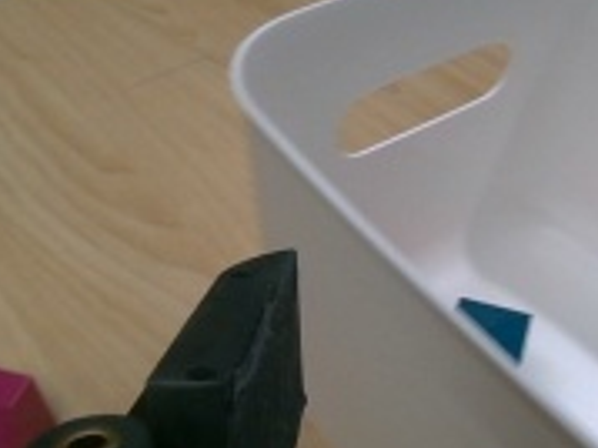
In camera coordinates, pixel [125, 389] has a depth of 12in.
The distance separating pixel [412, 386] and pixel [105, 279] is roughly 8in.
The depth gap between pixel [108, 386] and the farther pixel [35, 21] is 8in.
The image puts pixel [205, 215] at a depth of 15in.
The estimated depth of pixel [402, 115] from the camera is 17in.
Pixel [105, 279] has a depth from the camera of 13in.
The camera sees pixel [412, 386] at a depth of 7in.
